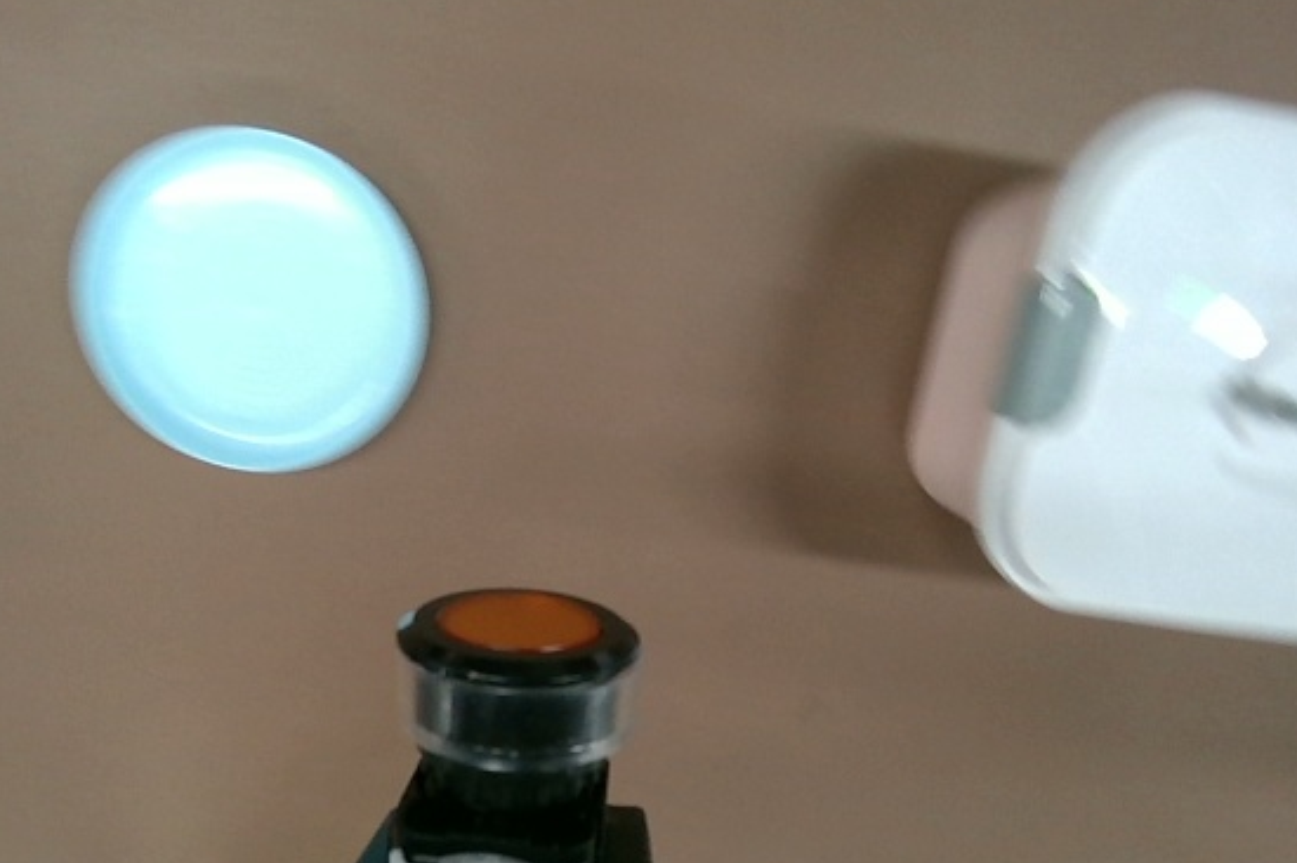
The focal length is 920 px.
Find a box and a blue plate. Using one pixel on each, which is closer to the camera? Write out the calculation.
Box: at (1149, 369), depth ≈ 42.5 cm
Blue plate: at (251, 298), depth ≈ 51.9 cm
Depths: 42.5 < 51.9
Answer: box
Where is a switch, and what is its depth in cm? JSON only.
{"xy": [515, 677], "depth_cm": 11.7}
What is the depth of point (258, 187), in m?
0.50
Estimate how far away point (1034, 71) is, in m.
0.53
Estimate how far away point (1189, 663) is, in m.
0.65
